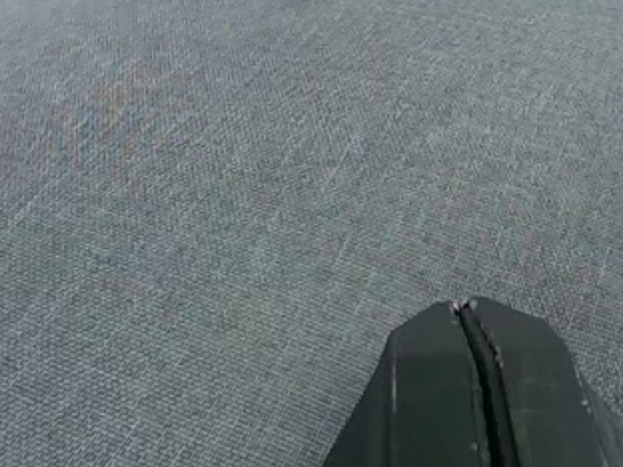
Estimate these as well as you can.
**Question:** Compute the depth of point (190, 456) in camera coordinates. Report lengths in mm. Leave out the unit.
**Answer:** 94

**Question:** Compute the depth of point (372, 90) in camera coordinates. Report lengths in mm. Leave out the unit.
**Answer:** 158

**Question:** Compute the depth of point (322, 376) in camera coordinates. Report lengths in mm. Leave out the unit.
**Answer:** 101

**Question:** Compute the depth of point (278, 434) in camera coordinates. Report lengths in mm. Leave out the unit.
**Answer:** 96

**Question:** Compute the depth of point (294, 330) in camera coordinates. Report lengths in mm. Leave out the unit.
**Answer:** 106

